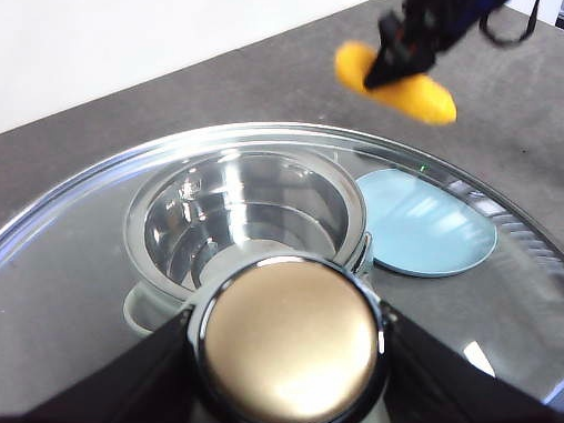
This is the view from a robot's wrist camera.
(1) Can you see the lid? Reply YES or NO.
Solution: YES
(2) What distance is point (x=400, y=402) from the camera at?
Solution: 105 millimeters
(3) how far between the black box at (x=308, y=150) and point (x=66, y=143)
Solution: not found
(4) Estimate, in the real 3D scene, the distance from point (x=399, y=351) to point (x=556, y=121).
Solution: 816 millimeters
